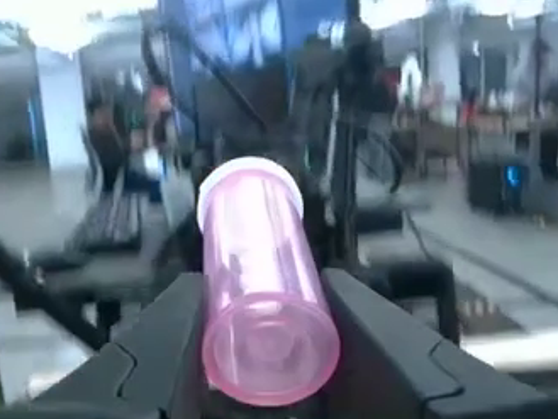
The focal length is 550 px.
Operator: How far is the point at (311,346) from where the picture was taken?
Robot: around 0.091 m
Operator: How far is the point at (190,336) from where the picture was taken?
Robot: around 0.078 m
Operator: How far is the point at (219,241) from where the picture was taken?
Robot: around 0.113 m
Operator: How far is the point at (491,256) from where the picture was taken?
Robot: around 3.799 m
Operator: How far is the point at (12,270) from where the picture was taken?
Robot: around 0.489 m
Operator: How far is the point at (496,0) from where the picture was taken?
Robot: around 4.412 m
